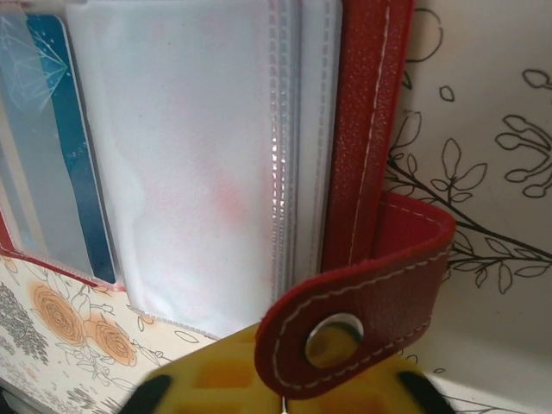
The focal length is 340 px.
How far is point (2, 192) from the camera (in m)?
0.13
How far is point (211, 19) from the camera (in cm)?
6.6
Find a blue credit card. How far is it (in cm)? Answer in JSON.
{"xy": [43, 109], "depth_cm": 9.8}
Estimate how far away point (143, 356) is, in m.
0.15
